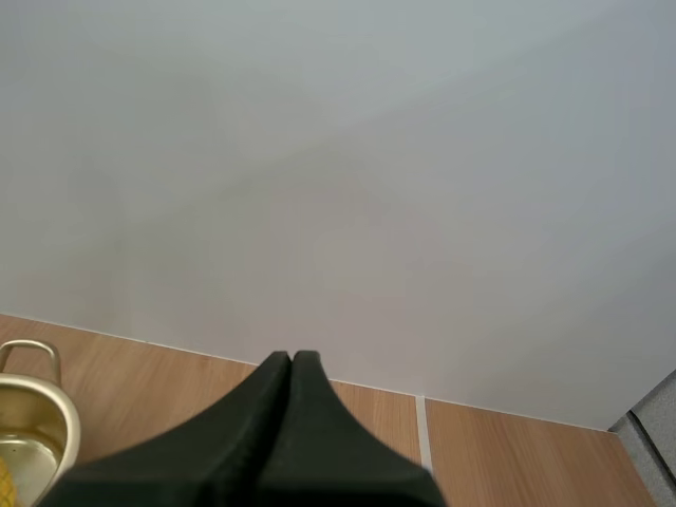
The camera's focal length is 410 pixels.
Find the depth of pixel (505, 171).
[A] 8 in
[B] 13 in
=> [B]
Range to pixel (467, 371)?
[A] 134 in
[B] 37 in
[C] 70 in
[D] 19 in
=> [D]
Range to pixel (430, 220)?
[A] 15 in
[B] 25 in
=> [A]
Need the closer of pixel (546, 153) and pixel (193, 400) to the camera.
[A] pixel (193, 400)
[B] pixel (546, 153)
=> [B]
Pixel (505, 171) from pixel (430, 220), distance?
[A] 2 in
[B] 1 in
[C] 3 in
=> [C]
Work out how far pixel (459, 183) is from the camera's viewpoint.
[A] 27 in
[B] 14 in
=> [B]
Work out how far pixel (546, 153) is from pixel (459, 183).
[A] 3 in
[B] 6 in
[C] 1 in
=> [A]
